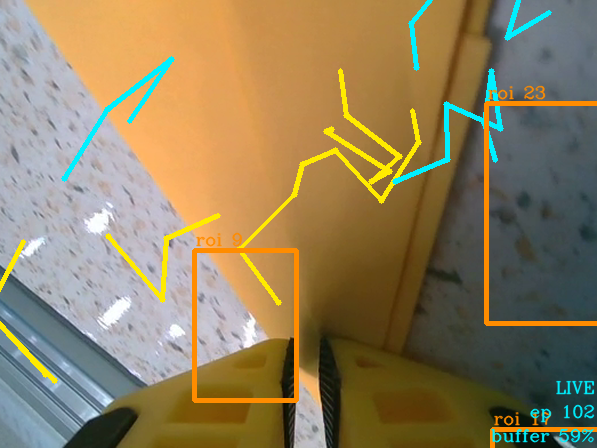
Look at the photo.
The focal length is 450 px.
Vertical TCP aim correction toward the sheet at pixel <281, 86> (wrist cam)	up
